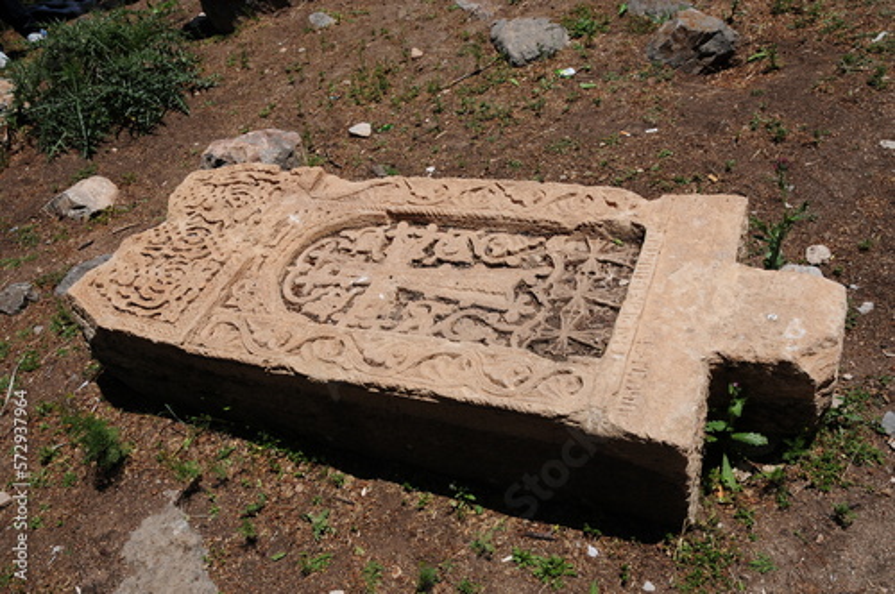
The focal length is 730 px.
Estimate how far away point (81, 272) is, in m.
4.875
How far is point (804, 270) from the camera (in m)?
3.734
